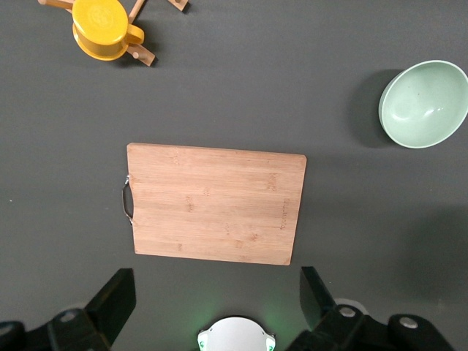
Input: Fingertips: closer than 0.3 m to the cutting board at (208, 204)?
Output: No
